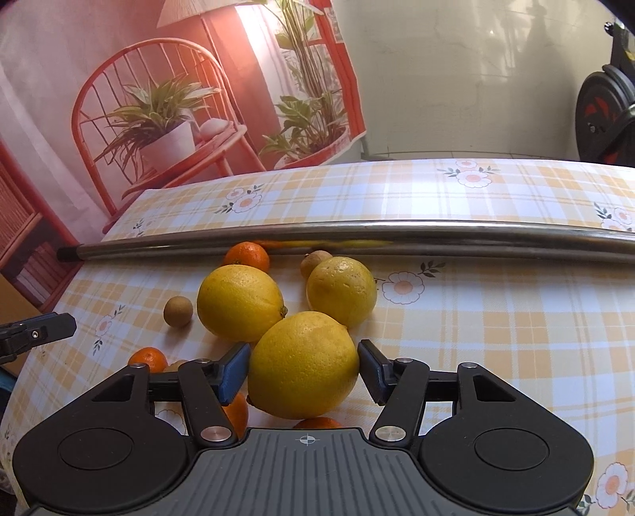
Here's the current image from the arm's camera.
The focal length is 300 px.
**If someone dragged the large yellow lemon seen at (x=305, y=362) to the long steel tube, would that drag bring the object closer to the camera or farther from it?**
farther

**Would you say the large yellow lemon is wider than 10 cm? Write 1 for yes and 0 for no.**
0

**In the image, should the long steel tube move up or down to reach the large yellow lemon?**
down

